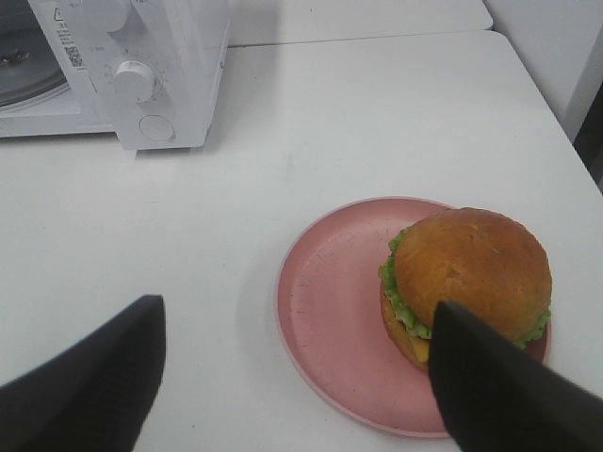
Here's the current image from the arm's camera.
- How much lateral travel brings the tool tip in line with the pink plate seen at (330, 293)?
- 2.8 cm right.
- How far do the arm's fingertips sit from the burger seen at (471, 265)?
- It's 18.4 cm.
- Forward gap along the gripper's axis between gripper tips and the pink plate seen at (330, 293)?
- Approximately 22.8 cm.
